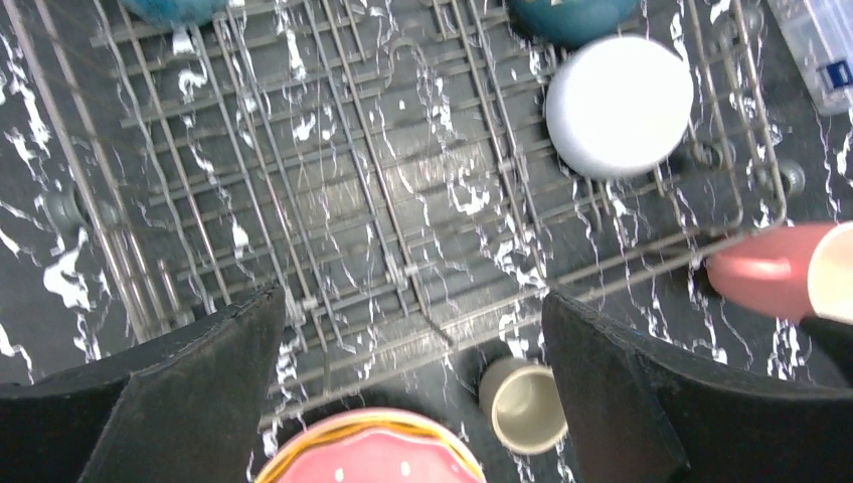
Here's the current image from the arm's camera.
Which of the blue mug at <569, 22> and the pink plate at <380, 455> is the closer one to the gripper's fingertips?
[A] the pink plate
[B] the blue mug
[A]
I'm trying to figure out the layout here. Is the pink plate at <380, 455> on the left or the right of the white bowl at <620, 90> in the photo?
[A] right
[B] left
[B]
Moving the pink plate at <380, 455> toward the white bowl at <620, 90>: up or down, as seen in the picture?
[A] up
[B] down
[A]
